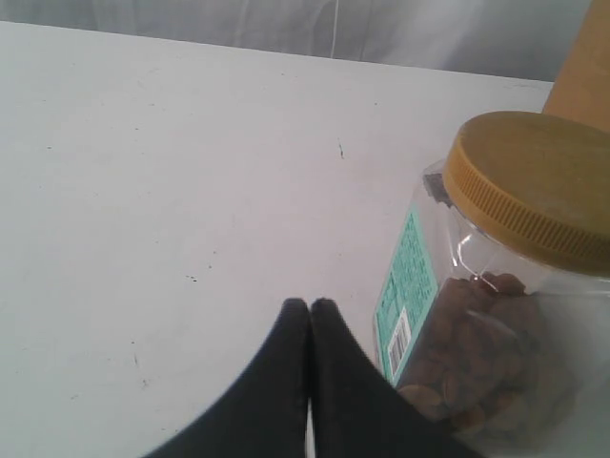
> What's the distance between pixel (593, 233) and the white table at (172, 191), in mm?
318 mm.
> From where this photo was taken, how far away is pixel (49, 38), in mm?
616 mm.
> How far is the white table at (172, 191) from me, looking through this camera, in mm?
398 mm.
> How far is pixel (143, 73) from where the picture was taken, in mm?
569 mm.
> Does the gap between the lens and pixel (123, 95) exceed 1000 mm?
No.
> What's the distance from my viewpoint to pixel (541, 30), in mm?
726 mm.
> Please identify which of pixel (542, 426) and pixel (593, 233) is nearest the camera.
Pixel (593, 233).
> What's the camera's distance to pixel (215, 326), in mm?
296 mm.
